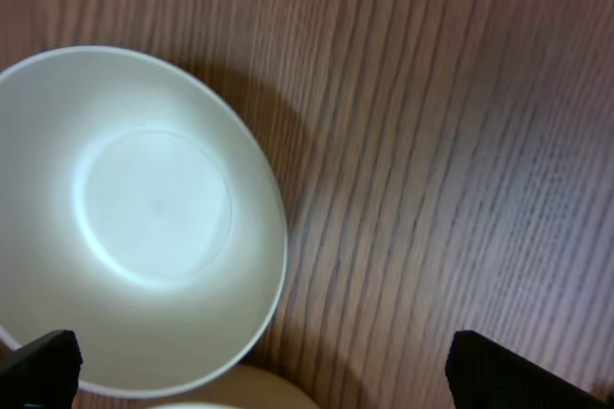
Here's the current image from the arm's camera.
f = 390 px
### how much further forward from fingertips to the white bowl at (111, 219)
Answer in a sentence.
Projected onto the approach axis, the distance from the fingertips to the white bowl at (111, 219) comes to 14.7 cm.

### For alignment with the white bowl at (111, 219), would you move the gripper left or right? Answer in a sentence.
Relative to the end effector, the white bowl at (111, 219) falls on the left.

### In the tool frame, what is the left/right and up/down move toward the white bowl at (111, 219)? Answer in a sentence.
To center the white bowl at (111, 219) on the tool axis, the gripper moves 9.2 cm to the left and 3.5 cm down.

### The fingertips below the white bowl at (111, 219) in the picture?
Yes.

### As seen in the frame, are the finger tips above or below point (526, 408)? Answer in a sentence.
In the frame, the finger tips are above point (526, 408).

